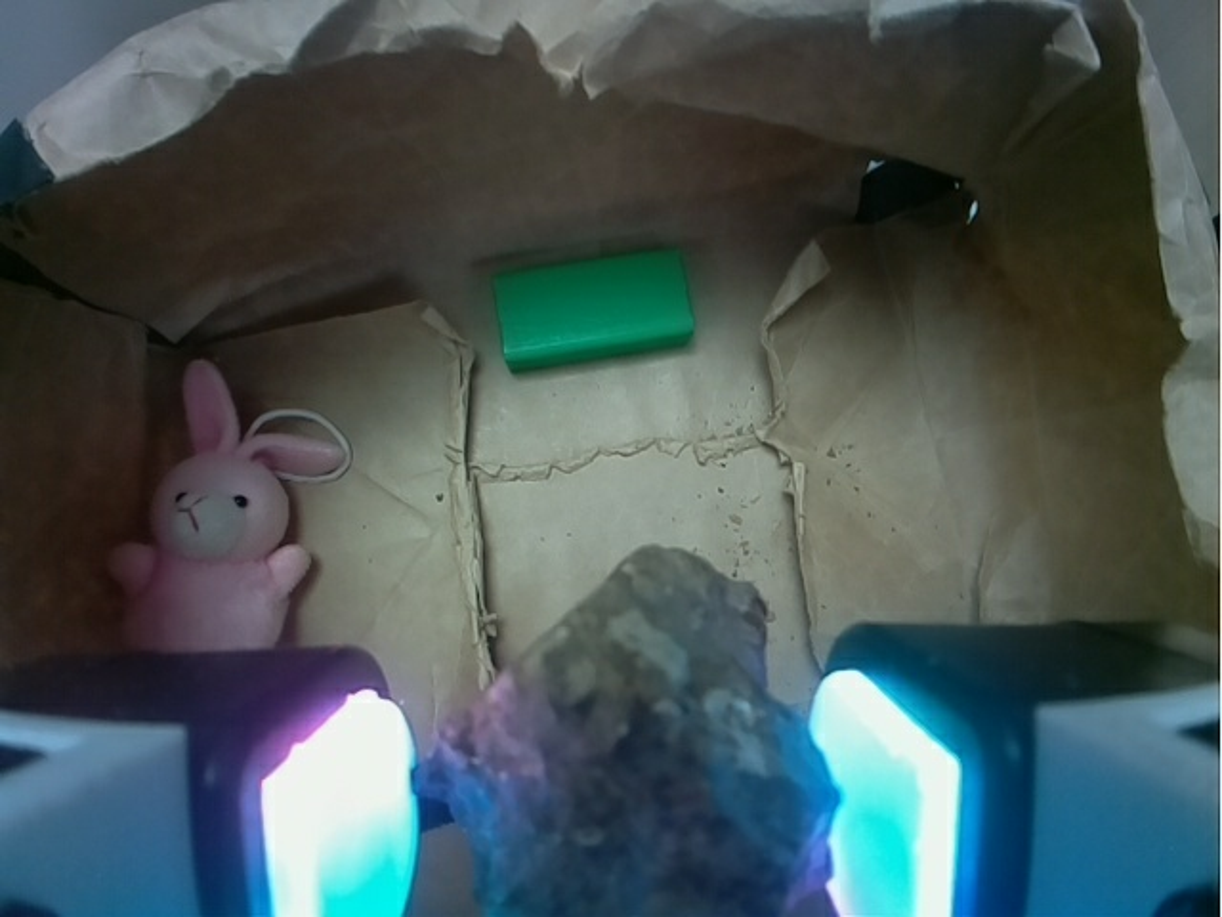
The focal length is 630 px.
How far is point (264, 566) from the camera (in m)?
0.197
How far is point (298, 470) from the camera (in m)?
0.212
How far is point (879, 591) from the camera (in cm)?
20.7
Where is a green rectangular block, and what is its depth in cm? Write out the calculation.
Position in the image: (600, 306)
Edges: (500, 323), (685, 294)
Span in pixels = √((685 - 500)² + (323 - 294)²) = 187 px
Physical span ≈ 6.1 cm
Distance from the camera = focal length · physical span / span in pixels = 630 · 6.1 / 187 = 20.6 cm
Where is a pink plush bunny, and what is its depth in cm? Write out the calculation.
Position in the image: (210, 587)
Edges: (153, 497), (310, 562)
Span in pixels = √((310 - 153)² + (562 - 497)²) = 170 px
Physical span ≈ 5.1 cm
Distance from the camera = focal length · physical span / span in pixels = 630 · 5.1 / 170 = 18.9 cm
